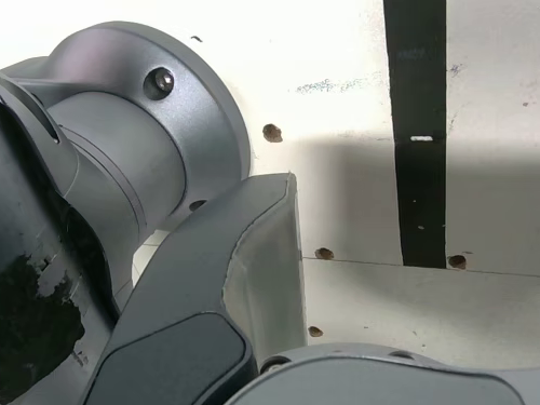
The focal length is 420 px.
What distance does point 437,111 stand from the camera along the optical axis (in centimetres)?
15.5

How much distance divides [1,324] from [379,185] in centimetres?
14.3

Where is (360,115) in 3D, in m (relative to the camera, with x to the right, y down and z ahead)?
(0.036, -0.035, 0.167)

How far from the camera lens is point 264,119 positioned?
0.18 metres

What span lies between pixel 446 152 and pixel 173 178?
0.11 metres

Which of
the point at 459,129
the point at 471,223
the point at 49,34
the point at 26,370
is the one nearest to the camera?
the point at 26,370

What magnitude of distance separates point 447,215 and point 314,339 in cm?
12.7

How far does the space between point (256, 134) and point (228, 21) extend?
0.05 metres

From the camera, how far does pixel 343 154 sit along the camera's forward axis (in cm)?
18.0

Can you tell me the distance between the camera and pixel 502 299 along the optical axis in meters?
0.19

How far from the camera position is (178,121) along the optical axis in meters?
0.18

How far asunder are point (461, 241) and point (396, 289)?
0.151ft

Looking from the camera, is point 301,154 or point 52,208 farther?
point 301,154

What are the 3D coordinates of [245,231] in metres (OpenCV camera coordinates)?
(-0.005, 0.006, 0.093)

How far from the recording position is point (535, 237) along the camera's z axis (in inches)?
6.67

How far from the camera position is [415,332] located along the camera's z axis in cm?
22.8

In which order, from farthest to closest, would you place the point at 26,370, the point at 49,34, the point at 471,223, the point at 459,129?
the point at 49,34, the point at 471,223, the point at 459,129, the point at 26,370

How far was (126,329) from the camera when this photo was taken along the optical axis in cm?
7.5

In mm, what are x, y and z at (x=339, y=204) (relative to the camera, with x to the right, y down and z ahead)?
(33, 1, 196)

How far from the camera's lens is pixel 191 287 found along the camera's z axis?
0.265 ft

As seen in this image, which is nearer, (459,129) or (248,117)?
(459,129)

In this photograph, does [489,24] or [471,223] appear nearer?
[489,24]

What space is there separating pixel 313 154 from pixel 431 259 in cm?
7.5
